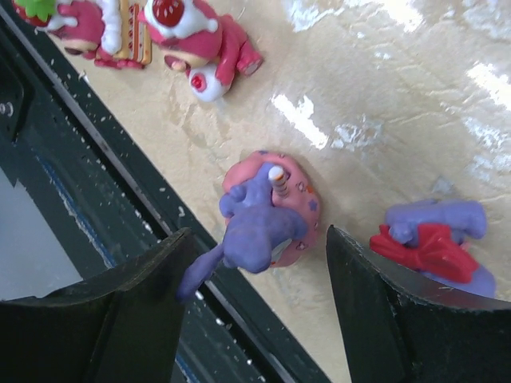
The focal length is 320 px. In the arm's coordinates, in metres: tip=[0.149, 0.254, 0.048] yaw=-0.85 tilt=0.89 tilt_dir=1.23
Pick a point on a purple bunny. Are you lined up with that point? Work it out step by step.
Purple bunny: at (259, 227)
Going straight down, the gripper lands at: (258, 234)
Gap right in the image ~ 0.011 m
Gap up in the image ~ 0.008 m
Image right, in the arm's axes = (cos(yaw), sin(yaw)) = (cos(-0.85), sin(-0.85)) = (0.660, -0.751)
Image up, in the arm's axes = (-sin(yaw), cos(yaw)) = (0.751, 0.660)
Move = gap right * image right + gap up * image up = 0.011 * (0.660, -0.751) + 0.008 * (0.751, 0.660) = (0.013, -0.003) m
Goal = tip + move = (0.149, 0.254) + (0.013, -0.003) = (0.162, 0.251) m
Distance to move = sqrt(0.013**2 + (-0.003)**2) = 0.013 m
Lined up (within 0.02 m)? 0.013 < 0.02, so yes
